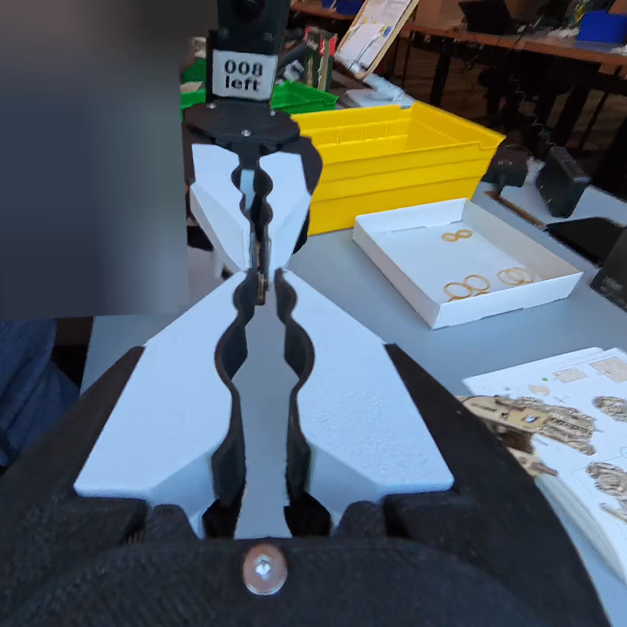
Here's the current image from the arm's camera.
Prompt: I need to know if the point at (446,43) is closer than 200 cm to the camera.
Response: no

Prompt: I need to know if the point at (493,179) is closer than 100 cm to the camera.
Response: yes

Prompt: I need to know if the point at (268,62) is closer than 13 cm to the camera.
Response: no

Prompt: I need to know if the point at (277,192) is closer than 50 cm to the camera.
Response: yes

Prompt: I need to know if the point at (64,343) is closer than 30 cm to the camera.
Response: no

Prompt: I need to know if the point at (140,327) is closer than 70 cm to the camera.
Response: yes

